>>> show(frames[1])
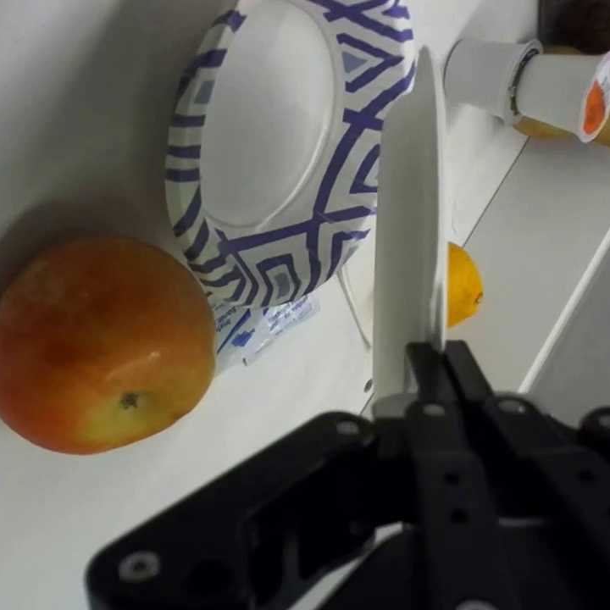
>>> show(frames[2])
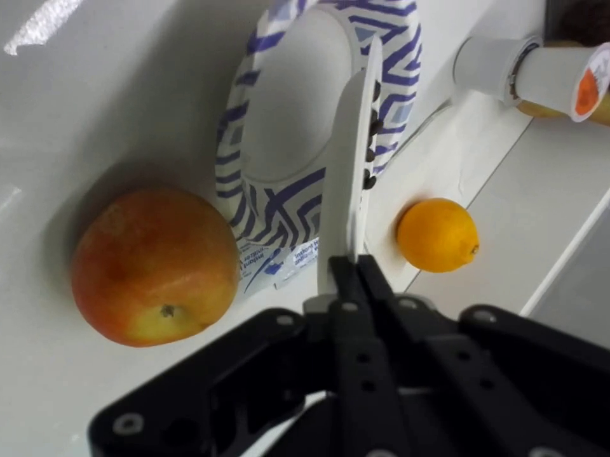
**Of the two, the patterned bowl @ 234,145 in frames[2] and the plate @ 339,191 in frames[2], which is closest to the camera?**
the plate

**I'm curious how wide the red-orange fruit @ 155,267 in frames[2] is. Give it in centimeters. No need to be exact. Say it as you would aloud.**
eight centimetres

